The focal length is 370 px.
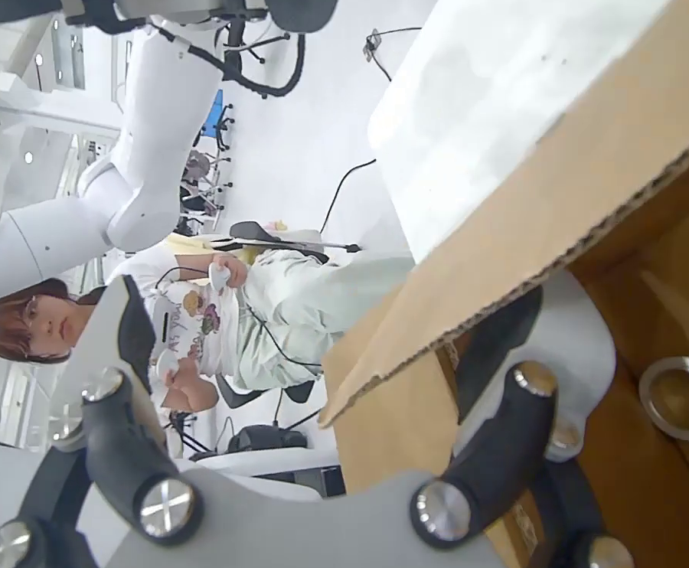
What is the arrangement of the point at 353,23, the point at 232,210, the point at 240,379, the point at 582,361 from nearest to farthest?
the point at 582,361, the point at 240,379, the point at 353,23, the point at 232,210

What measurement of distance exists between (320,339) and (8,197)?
5650 mm

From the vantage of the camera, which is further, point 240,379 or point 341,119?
point 341,119

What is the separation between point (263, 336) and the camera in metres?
0.957

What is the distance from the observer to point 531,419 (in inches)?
2.76

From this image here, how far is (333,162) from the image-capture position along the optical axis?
197.7 centimetres

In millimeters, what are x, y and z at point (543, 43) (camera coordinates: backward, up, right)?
(-315, 218, 180)

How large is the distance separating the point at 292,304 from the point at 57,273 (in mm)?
435

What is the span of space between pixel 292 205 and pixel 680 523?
239.3cm

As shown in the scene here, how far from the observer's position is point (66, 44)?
448.6 cm

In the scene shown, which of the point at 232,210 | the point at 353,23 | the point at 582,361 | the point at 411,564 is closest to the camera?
the point at 411,564

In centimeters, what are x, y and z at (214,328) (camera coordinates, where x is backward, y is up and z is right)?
(-100.5, -12.4, -36.9)

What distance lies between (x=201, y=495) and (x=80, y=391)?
45 millimetres

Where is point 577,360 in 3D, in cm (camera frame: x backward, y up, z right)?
(-7.8, -1.6, 4.8)

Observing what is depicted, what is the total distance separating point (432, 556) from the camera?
0.187 feet

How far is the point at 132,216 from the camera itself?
1.329ft

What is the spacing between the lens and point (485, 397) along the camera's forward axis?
0.080 m

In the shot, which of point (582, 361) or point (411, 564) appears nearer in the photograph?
point (411, 564)

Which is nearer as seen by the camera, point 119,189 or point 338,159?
point 119,189

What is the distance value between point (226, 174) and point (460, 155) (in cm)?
381.9

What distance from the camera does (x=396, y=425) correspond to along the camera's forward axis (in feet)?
0.737

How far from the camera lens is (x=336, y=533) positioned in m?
0.058

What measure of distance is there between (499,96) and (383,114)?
21.6 cm
